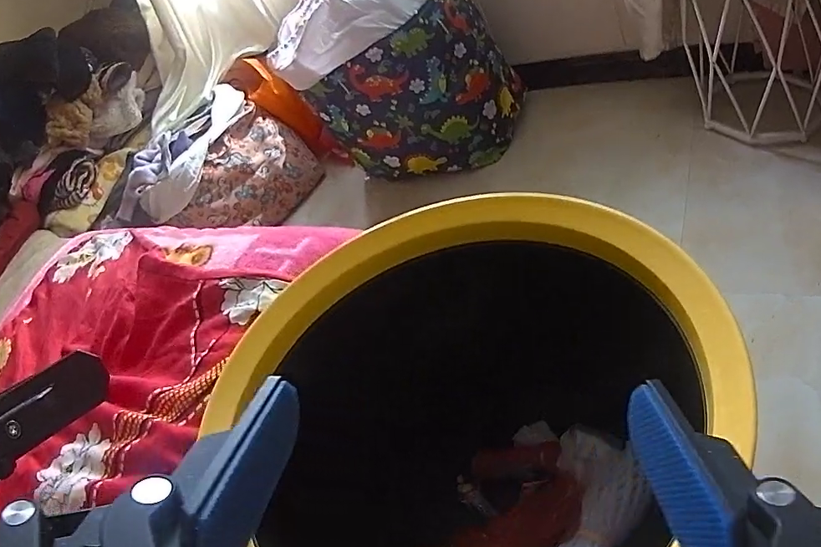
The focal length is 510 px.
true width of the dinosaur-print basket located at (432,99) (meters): 0.501
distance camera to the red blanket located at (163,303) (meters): 0.407
